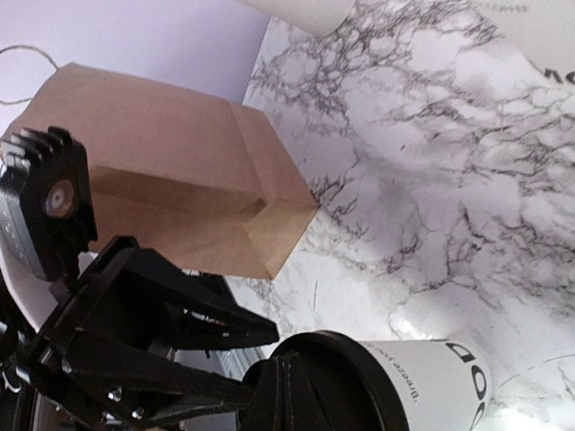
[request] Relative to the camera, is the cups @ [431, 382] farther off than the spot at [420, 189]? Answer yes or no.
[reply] no
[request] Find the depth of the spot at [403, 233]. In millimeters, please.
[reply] about 214 millimeters
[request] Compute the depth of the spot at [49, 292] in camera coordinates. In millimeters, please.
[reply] about 116 millimeters
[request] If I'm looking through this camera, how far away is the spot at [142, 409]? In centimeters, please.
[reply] about 11.9 centimeters
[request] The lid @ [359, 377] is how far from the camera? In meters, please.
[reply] about 0.087 meters
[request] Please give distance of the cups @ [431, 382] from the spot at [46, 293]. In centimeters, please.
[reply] about 17.2 centimeters
